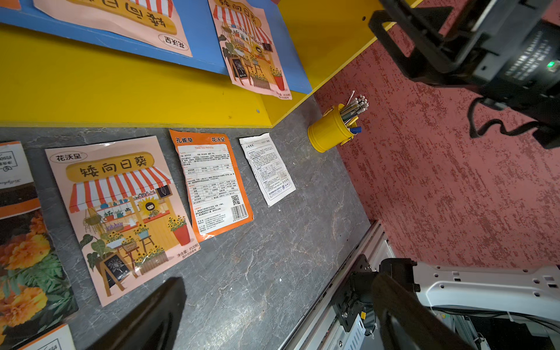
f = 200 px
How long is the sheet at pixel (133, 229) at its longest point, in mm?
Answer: 173 millimetres
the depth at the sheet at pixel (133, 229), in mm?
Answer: 247 millimetres
